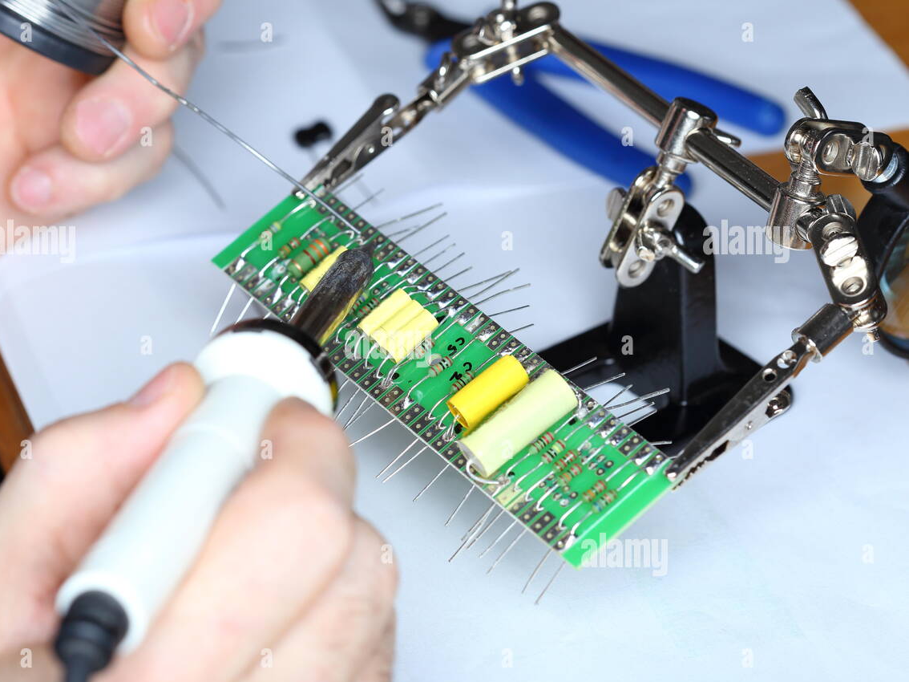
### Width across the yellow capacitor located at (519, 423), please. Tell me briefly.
11 mm wide.

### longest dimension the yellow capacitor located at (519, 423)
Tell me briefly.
Maybe 30 mm.

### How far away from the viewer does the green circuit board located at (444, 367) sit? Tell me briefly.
Depth: 406 mm.

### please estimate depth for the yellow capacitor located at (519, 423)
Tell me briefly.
379 mm.

